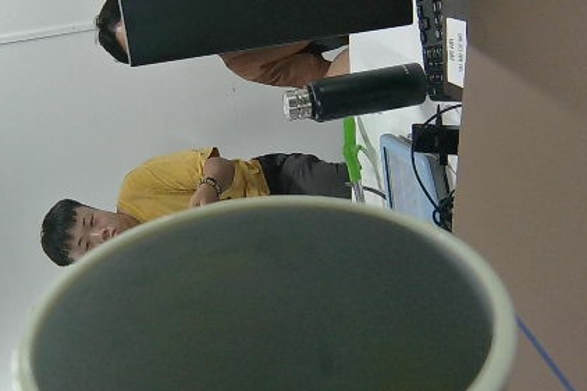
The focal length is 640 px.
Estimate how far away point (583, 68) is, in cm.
49.1
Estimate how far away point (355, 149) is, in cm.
139.3
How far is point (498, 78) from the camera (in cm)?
61.4
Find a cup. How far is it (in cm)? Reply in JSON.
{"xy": [184, 358], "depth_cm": 15.6}
